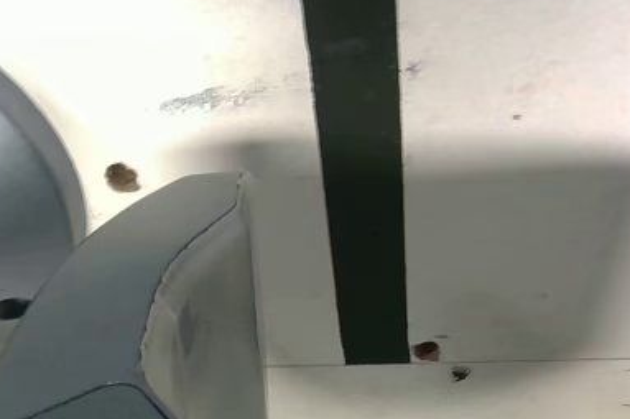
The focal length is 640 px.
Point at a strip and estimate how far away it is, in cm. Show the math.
Pixel: (357, 87)
Endpoints: (315, 105), (400, 96)
Size in the image = √((400 - 315)² + (105 - 96)²) = 85 px
True size ≈ 2.0 cm
Distance = focal length × true size / size in the image = 640 × 2.0 / 85 = 15.1 cm
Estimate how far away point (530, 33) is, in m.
0.137
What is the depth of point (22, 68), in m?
0.155
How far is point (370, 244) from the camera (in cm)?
17.4
